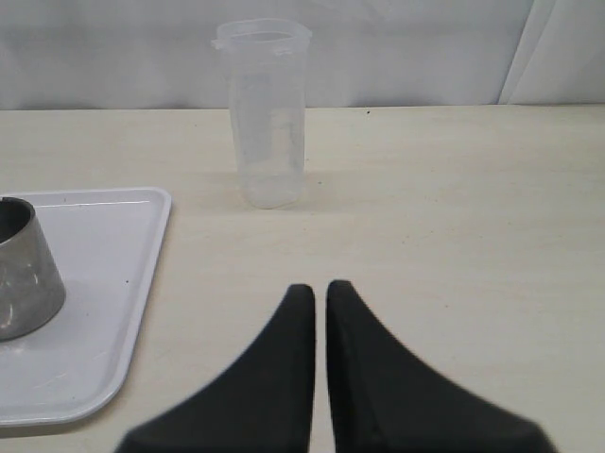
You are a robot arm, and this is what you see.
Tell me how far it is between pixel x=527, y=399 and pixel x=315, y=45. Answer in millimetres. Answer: 526mm.
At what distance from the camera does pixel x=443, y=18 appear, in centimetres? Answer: 65.3cm.
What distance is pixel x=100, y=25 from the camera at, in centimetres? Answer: 65.0cm.
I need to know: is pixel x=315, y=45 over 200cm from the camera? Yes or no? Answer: No.
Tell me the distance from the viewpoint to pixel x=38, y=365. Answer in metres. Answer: 0.335m.
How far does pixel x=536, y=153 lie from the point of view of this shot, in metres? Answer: 0.601m.
